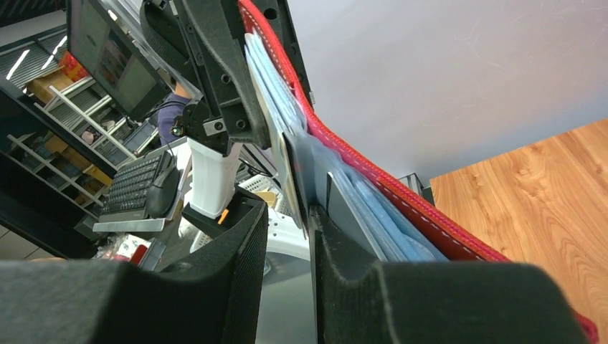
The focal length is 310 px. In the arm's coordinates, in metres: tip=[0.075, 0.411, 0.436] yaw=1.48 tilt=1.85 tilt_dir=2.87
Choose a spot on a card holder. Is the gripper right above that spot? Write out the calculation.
Card holder: at (459, 245)
Spot straight below the gripper: below the picture
Offset right in the picture ~ 0.059 m
Offset up in the picture ~ -0.048 m (measured in the arm's xy plane; from this camera angle, the point appears above the landing spot)
Picture right, in the arm's axes = (cos(yaw), sin(yaw)) = (cos(1.48), sin(1.48)) = (0.091, 0.996)
Picture up, in the arm's axes = (-sin(yaw), cos(yaw)) = (-0.996, 0.091)
Move = offset right * picture right + offset up * picture up = 0.059 * (0.091, 0.996) + (-0.048) * (-0.996, 0.091) = (0.053, 0.054) m
Goal = tip + move = (0.075, 0.411) + (0.053, 0.054) = (0.128, 0.465) m
Distance to move = sqrt(0.053**2 + 0.054**2) = 0.076 m
Lined up (within 0.02 m)? 0.076 >= 0.02, so no
